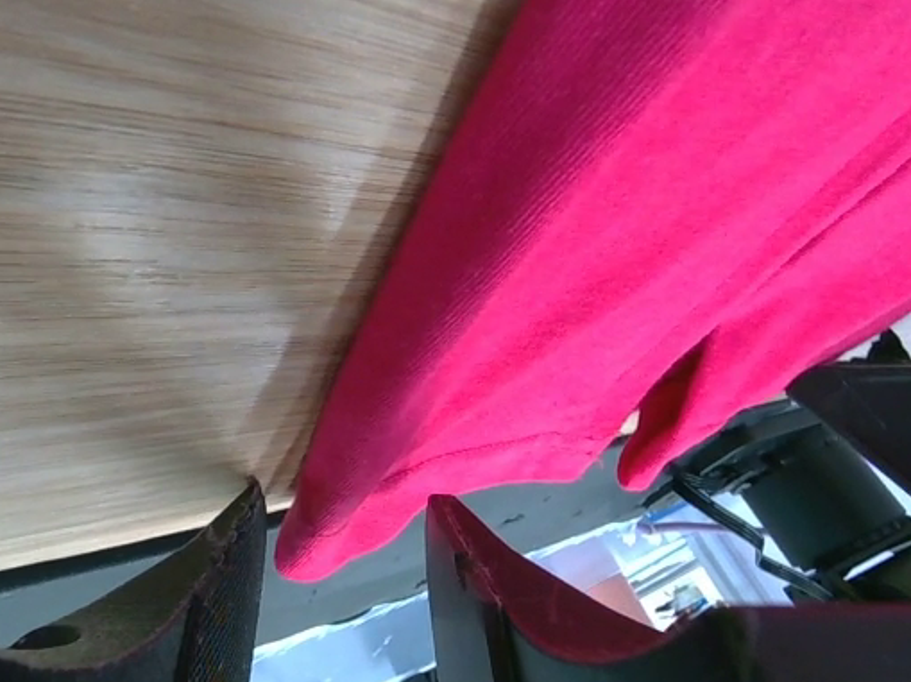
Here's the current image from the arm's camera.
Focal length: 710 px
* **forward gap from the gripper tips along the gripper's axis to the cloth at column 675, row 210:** 2.1 cm
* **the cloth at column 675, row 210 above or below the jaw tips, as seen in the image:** above
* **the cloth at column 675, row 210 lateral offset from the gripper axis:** right 5.7 cm
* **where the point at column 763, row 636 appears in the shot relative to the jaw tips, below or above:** below
